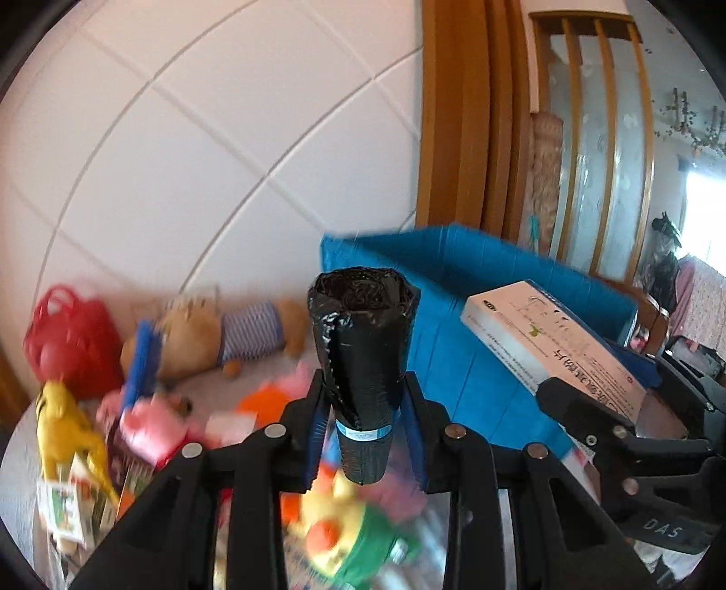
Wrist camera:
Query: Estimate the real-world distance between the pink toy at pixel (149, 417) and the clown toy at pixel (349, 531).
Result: About 288 mm.
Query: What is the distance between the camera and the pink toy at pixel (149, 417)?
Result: Somewhere near 268 mm.
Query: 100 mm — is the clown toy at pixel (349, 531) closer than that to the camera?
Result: no
